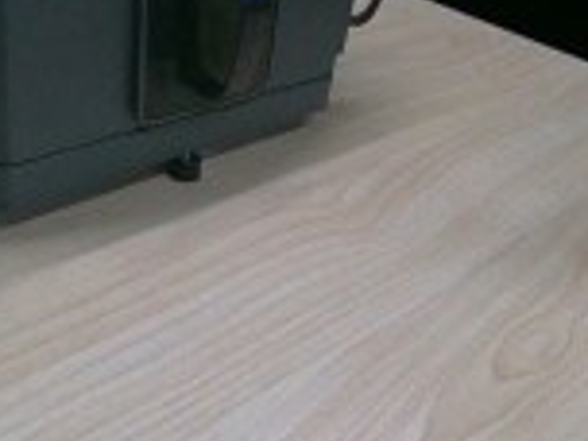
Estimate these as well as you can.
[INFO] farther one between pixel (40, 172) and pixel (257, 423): Pixel (40, 172).
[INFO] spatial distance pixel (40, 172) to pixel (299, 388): 15.9 cm.
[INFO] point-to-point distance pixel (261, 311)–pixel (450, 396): 9.2 cm.
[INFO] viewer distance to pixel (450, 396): 35.6 cm.
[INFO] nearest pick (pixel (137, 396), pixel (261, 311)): Pixel (137, 396).
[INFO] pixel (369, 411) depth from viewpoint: 33.7 cm.
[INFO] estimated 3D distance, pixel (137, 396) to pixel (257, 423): 4.8 cm.
